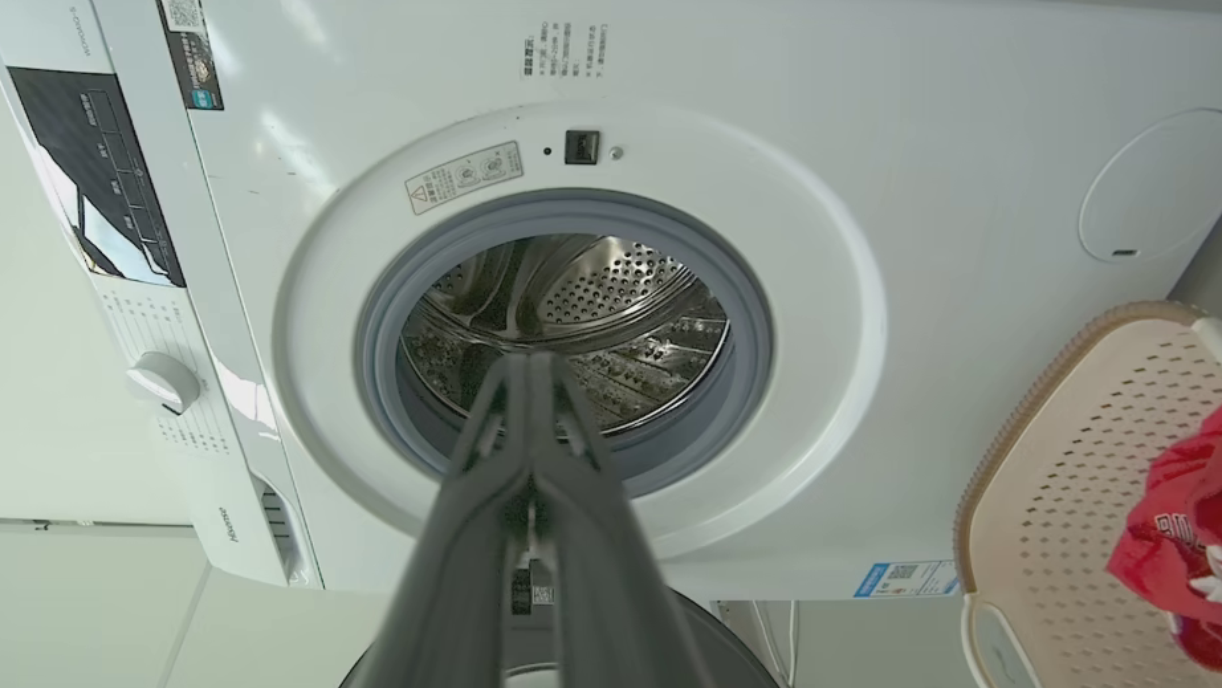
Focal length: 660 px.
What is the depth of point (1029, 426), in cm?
48.3
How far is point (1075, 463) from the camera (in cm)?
50.0
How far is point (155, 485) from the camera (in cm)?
139.4
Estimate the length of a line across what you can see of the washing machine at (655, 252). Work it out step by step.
Physical size ~ 80.7 cm
Endpoints: (67, 240), (1185, 263)
Size in the image = sqrt((1185 - 67)**2 + (263 - 240)**2) = 1118 px
